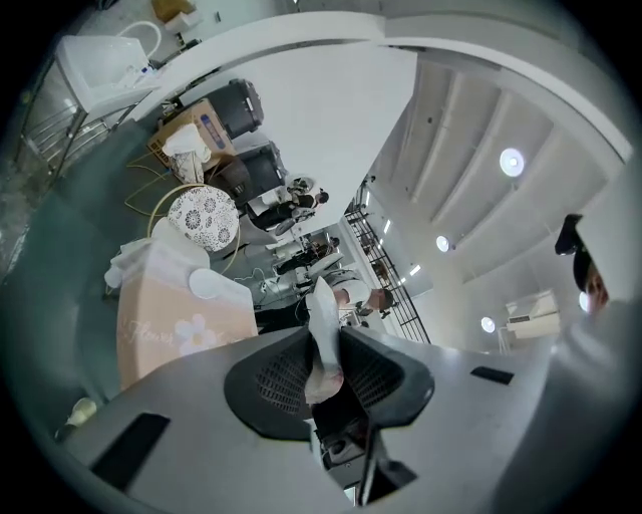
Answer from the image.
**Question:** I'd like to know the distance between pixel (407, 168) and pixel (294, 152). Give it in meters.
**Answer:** roughly 5.184 meters

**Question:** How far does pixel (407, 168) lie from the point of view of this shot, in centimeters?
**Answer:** roughly 511.6 centimeters

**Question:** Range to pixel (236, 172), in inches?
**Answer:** roughly 51.4 inches

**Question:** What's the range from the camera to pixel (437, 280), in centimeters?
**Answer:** roughly 478.4 centimeters

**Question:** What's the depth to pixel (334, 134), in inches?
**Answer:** roughly 79.5 inches

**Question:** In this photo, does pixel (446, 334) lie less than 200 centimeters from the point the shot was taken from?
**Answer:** no

